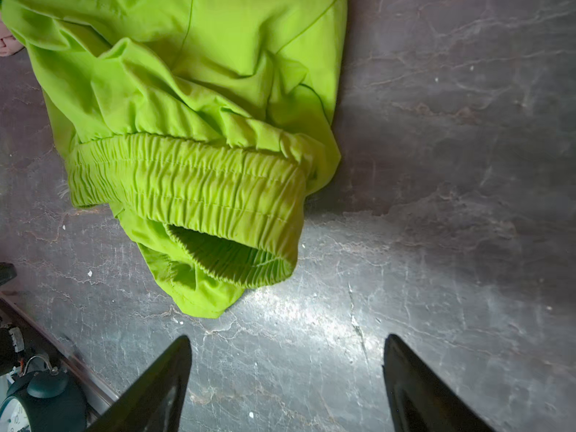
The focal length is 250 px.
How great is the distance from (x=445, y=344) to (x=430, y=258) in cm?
5.0

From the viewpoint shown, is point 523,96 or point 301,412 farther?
point 301,412

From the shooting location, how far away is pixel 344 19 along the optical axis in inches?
6.21

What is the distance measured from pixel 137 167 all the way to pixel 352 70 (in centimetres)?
15.7

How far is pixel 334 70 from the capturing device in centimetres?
16.4

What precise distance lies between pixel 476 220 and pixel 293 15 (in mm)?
162

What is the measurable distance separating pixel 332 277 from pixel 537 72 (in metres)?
0.164

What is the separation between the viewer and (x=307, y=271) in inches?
7.63

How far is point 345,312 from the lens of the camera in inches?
7.23

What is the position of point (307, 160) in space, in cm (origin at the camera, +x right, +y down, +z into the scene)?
(1.1, -2.9, 13.9)

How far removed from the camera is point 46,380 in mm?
292

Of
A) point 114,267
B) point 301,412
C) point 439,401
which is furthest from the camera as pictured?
point 114,267

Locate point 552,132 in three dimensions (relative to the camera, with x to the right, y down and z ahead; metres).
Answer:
(0.144, -0.042, 0.136)

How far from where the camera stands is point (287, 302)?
20.2cm

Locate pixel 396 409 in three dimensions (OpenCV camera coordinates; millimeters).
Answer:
(37, 61, 86)

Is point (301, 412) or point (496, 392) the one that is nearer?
point (496, 392)

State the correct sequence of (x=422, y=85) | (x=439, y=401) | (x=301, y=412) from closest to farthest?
(x=439, y=401) < (x=422, y=85) < (x=301, y=412)

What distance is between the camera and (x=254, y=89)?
158 mm

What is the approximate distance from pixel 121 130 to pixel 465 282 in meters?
0.231

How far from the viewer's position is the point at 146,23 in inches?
6.55

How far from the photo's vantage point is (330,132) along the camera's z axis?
0.171m

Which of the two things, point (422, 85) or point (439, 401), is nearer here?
point (439, 401)

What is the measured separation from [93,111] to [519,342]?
29.7cm
